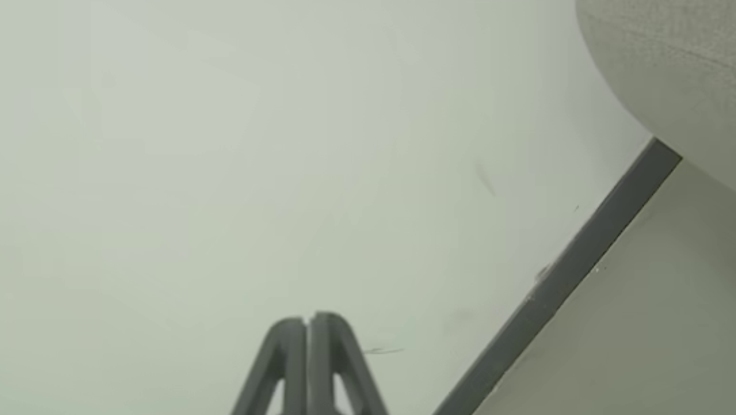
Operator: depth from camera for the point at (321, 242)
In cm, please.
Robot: Somewhere near 84.6 cm.
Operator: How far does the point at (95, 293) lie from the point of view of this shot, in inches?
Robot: It's about 32.4 in away.
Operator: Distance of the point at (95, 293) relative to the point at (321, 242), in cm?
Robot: Roughly 29.6 cm.
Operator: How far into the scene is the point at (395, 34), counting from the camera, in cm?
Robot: Roughly 77.3 cm from the viewpoint.
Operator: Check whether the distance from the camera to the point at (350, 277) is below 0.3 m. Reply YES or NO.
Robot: NO.
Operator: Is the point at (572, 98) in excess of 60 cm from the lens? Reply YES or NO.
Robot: YES.
